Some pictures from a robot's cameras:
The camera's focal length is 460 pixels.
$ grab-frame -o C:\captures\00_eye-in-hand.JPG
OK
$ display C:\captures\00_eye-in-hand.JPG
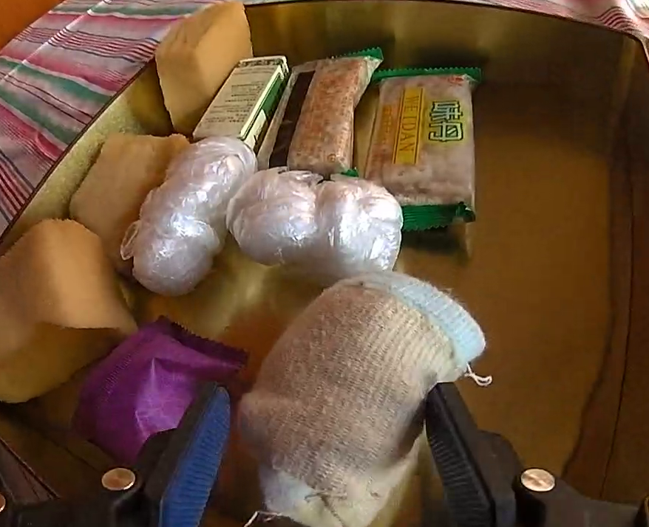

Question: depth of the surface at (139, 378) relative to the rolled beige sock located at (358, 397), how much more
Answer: 4.5 cm

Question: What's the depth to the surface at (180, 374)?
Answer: 14.6 cm

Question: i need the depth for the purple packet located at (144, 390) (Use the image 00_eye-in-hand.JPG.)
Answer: 13.8 cm

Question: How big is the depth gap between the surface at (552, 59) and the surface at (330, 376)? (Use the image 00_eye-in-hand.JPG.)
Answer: 11.0 cm

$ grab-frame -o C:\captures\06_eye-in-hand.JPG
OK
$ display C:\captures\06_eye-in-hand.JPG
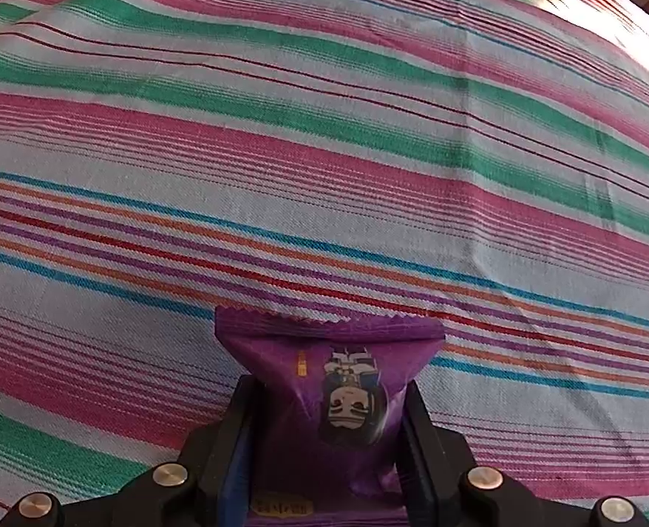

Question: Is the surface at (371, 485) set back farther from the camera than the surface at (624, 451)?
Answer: No

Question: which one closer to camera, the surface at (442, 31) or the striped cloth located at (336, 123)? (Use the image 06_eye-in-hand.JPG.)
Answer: The striped cloth located at (336, 123)

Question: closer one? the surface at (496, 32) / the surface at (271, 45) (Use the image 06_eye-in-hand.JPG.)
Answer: The surface at (271, 45)

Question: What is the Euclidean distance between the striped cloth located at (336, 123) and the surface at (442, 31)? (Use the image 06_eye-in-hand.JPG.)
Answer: 9.7 cm

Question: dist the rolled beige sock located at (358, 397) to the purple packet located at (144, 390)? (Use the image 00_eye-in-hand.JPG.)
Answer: 8.0 cm

